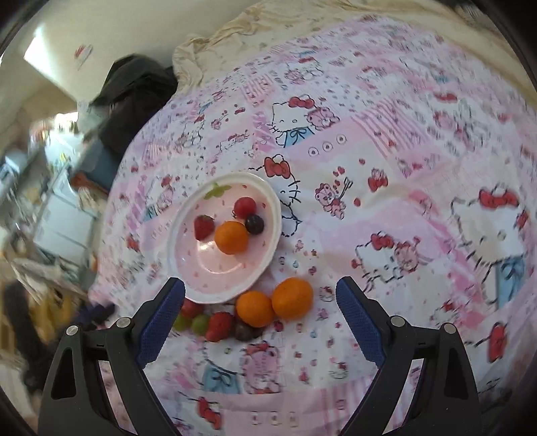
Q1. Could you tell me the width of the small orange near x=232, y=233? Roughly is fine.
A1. Around 4 cm across.

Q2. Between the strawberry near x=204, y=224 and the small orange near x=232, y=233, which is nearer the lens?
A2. Looks like the small orange.

